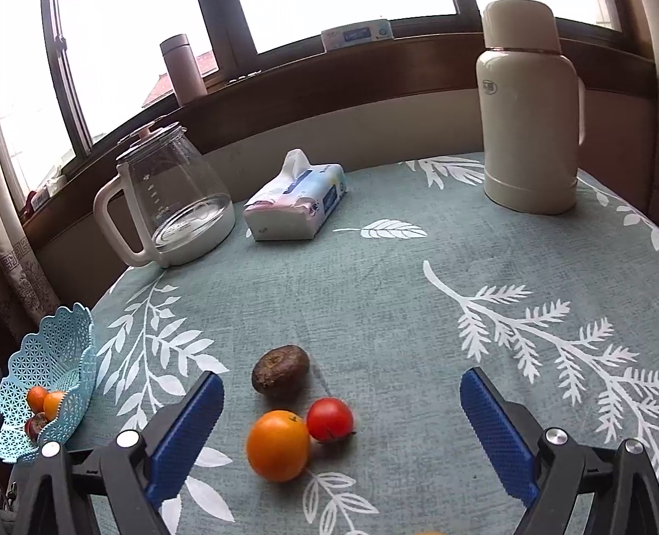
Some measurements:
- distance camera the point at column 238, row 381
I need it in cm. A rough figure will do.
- 22 centimeters.
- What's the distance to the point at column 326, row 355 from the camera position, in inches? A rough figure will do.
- 9 inches.
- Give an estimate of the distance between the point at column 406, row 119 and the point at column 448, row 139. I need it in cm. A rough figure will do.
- 9 centimeters.
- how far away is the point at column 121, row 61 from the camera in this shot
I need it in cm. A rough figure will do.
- 58 centimeters.
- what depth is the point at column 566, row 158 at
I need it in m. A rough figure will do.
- 0.25 meters.
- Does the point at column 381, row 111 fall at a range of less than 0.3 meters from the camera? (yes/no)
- No.
